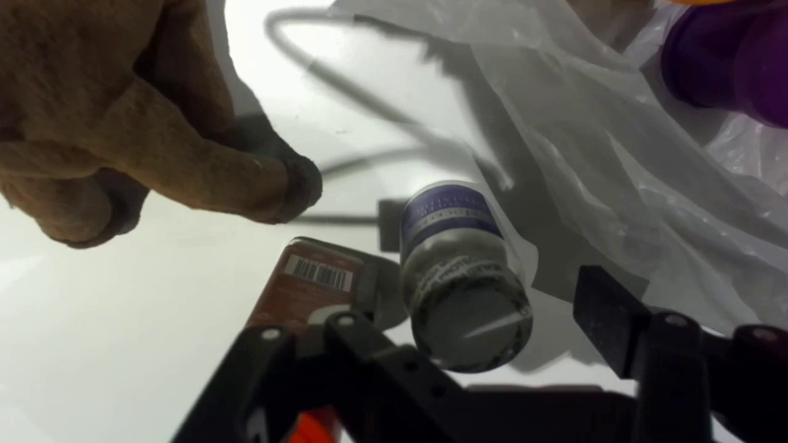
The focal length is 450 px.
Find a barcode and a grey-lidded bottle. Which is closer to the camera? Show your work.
Barcode: pixel (308, 269), depth ~ 20.1 cm
Grey-lidded bottle: pixel (463, 291), depth ~ 14.2 cm
Comparison: 14.2 < 20.1
Closer: grey-lidded bottle
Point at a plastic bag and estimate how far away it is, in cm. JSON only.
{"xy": [682, 219], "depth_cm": 14.4}
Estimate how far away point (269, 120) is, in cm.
20.5
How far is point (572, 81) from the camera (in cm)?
13.3
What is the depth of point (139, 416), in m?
0.283
